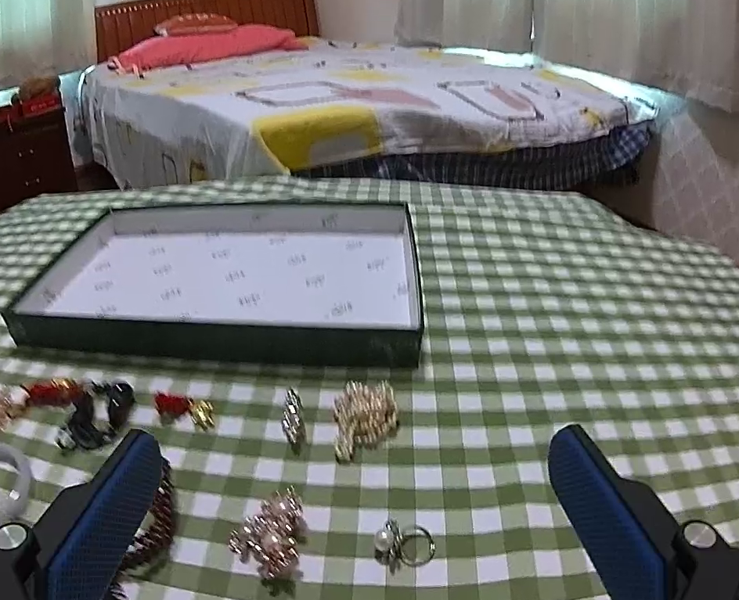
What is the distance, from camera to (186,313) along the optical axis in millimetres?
367

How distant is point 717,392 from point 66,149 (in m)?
2.441

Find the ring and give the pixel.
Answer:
(405, 544)

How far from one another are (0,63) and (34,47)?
201 millimetres

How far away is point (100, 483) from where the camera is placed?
0.261 ft

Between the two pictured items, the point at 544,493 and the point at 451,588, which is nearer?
the point at 451,588

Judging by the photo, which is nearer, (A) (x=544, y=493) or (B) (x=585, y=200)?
(A) (x=544, y=493)

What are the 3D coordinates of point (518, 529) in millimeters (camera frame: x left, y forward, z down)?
(-76, 215, 115)

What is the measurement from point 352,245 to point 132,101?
111.4cm

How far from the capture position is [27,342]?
0.319m

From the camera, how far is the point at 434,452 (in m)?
0.260

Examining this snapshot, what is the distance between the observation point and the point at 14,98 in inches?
66.88

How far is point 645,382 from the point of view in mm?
306

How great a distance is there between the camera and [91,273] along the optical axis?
419mm

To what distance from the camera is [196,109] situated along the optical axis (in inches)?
31.09

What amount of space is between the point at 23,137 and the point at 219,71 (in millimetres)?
1115

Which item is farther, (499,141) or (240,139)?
(499,141)

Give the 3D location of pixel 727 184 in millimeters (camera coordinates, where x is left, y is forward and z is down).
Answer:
(-1237, 1277, -397)
